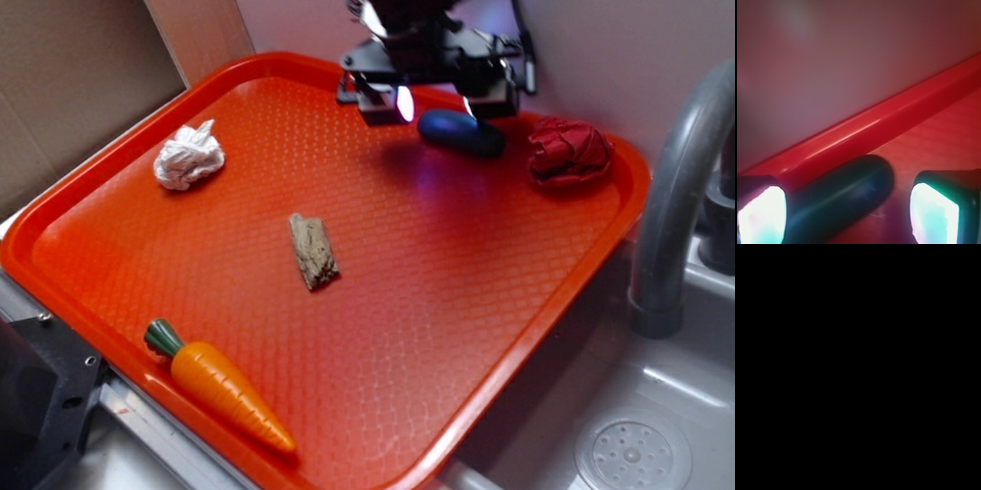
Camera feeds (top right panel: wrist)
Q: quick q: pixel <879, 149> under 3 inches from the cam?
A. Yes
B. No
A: B.
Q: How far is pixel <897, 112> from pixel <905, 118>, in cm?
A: 0.8 centimetres
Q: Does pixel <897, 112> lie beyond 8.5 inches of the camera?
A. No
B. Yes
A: A.
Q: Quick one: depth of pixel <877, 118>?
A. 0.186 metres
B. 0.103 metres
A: B.
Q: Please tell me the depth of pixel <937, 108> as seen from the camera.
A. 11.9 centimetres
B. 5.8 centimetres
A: A.
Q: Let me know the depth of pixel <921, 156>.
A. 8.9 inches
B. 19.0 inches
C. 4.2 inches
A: C.
